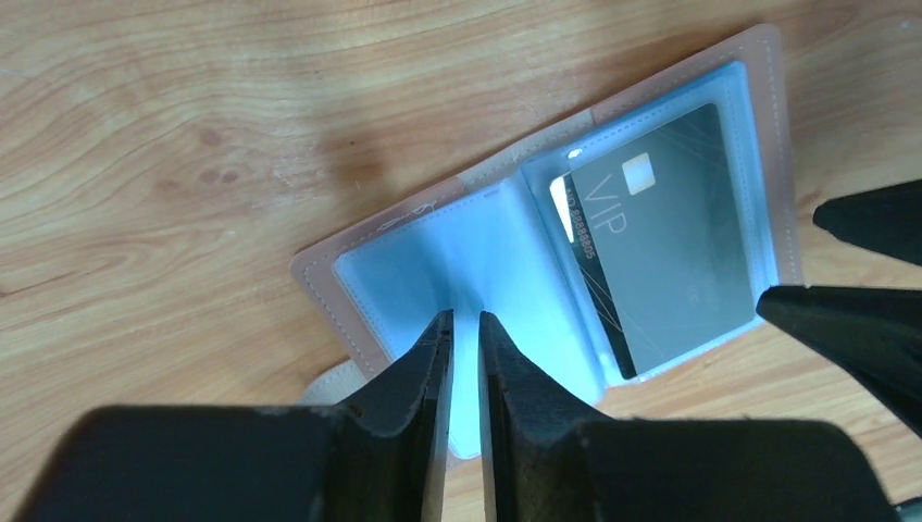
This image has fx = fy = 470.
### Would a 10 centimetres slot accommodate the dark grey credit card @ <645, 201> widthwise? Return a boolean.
true

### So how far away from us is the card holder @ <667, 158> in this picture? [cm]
14.2

